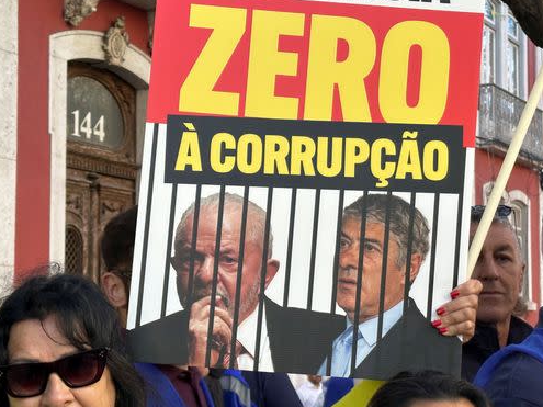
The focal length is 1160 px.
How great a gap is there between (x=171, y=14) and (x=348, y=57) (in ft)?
1.29

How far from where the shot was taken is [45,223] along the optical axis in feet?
35.5

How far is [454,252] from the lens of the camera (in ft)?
7.66

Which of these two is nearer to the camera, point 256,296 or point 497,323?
point 256,296

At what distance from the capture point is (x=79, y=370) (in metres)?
2.12

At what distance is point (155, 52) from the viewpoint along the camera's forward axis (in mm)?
2454

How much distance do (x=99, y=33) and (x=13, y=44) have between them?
1.34 meters

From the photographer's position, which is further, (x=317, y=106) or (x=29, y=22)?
(x=29, y=22)

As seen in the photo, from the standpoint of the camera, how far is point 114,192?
1219 centimetres

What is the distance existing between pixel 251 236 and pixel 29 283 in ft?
1.54

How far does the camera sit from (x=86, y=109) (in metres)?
11.9

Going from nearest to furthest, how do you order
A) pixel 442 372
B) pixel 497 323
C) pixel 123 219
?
1. pixel 442 372
2. pixel 123 219
3. pixel 497 323

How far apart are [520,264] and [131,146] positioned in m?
8.98

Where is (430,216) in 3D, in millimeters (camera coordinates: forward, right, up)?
(2360, 326, -27)

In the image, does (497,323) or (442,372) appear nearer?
(442,372)

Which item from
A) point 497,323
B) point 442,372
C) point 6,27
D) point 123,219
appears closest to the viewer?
point 442,372

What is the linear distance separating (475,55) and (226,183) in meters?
0.59

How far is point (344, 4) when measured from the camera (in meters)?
2.52

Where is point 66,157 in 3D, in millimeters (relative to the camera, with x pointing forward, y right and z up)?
(11390, -1998, 448)

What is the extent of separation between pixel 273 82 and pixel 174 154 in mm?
259

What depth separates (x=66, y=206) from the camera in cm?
1142

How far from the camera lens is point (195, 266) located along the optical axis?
242cm

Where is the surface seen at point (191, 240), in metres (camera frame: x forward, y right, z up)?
(2.42, -0.17, -0.08)
